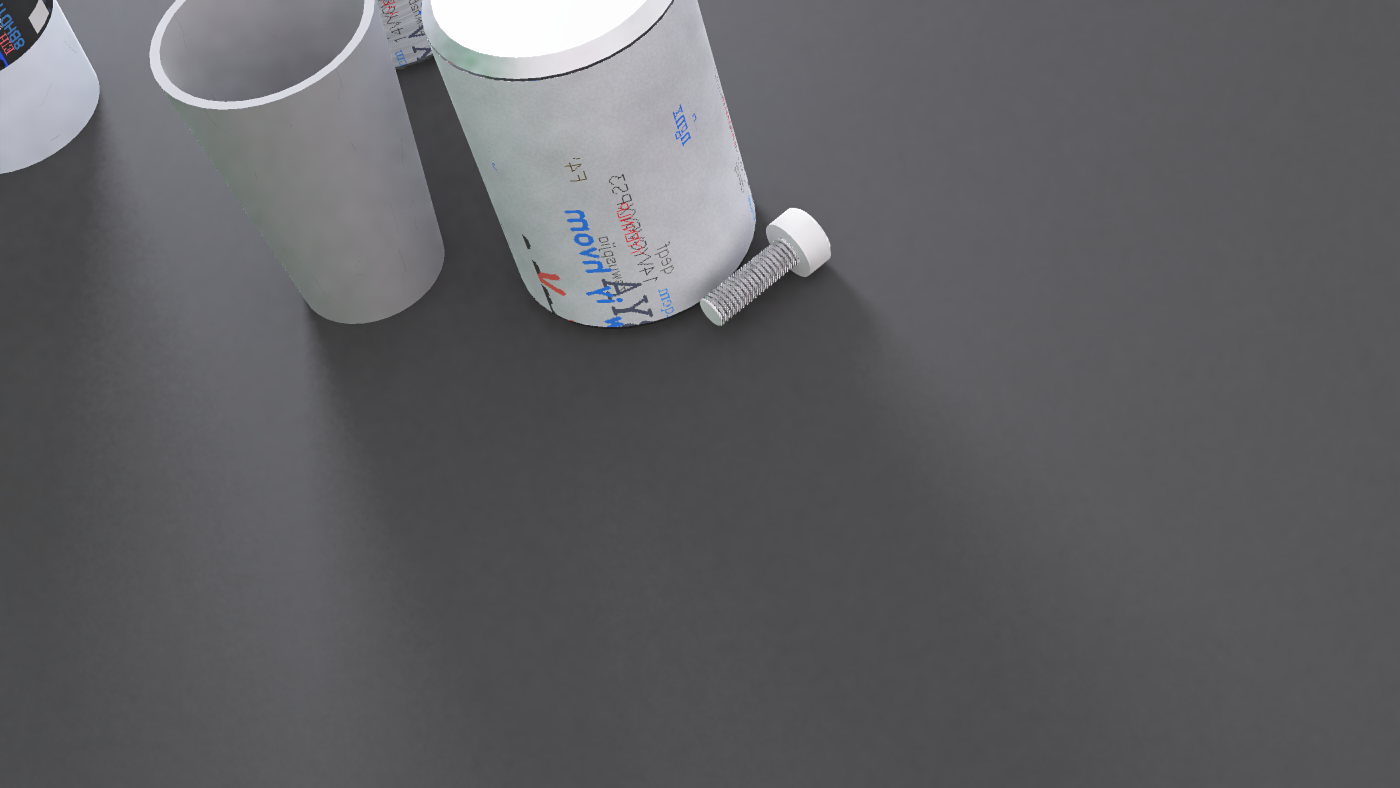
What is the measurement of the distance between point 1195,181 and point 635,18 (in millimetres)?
180

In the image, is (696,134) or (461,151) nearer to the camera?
(696,134)

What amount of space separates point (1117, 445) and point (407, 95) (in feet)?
0.930

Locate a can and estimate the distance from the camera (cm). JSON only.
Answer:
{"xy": [600, 149], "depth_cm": 67.4}

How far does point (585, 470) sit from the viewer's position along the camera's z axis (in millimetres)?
703

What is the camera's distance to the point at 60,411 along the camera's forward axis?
76.3 cm

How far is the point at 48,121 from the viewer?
32.83 inches

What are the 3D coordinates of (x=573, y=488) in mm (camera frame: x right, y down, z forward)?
(-36, 27, 700)

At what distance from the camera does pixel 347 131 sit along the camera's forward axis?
69.6 cm

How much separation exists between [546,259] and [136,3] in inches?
9.97

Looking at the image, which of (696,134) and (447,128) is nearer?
(696,134)

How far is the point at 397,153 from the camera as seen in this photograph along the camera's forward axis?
72.0 centimetres

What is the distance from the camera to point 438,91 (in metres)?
0.820

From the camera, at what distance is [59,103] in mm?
834

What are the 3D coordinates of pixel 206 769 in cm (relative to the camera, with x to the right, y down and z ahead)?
(-13.2, 10.1, 66.5)

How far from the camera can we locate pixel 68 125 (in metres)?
0.841

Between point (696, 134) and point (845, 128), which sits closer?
point (696, 134)

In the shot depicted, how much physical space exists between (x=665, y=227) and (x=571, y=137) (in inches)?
1.84
